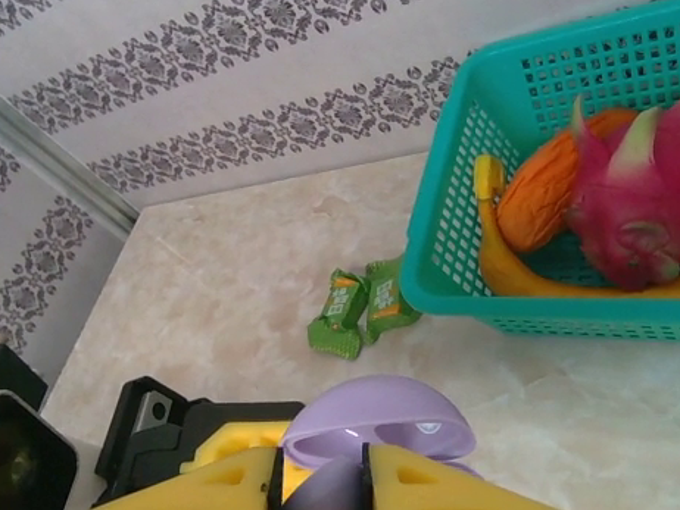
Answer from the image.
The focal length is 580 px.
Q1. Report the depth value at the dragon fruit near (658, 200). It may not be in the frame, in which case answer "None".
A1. approximately 0.360 metres

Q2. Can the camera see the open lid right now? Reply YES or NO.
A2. YES

